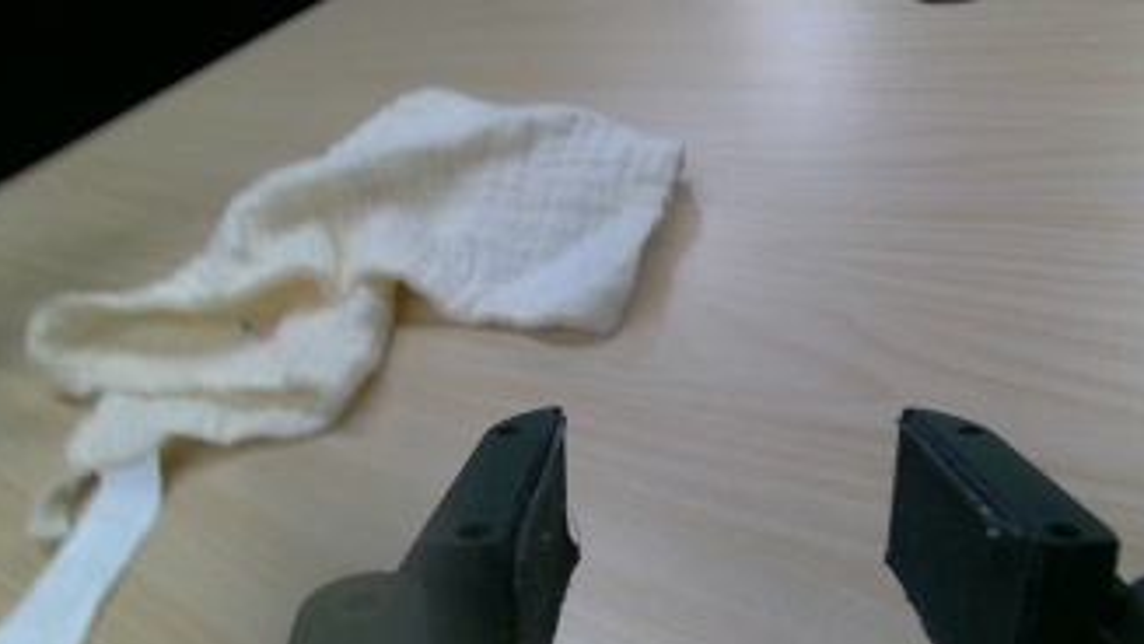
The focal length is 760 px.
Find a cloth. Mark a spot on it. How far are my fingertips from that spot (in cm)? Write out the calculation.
Where the fingertips would meet: pixel (723, 463), depth ≈ 11.2 cm
Cloth: pixel (397, 246), depth ≈ 28.5 cm
Ahead = object depth - fingertip depth = 28.5 - 11.2 = 17.3 cm
Right of the fingertips ≈ -10.9 cm
Down from the fingertips ≈ -7.1 cm
Straight-line distance = √(ahead² + right² + down²) = √(17.3² + (-10.9)² + (-7.1)²) = 21.6 cm
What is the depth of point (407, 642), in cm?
6.3
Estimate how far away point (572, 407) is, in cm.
22.0
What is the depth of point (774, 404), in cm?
20.3
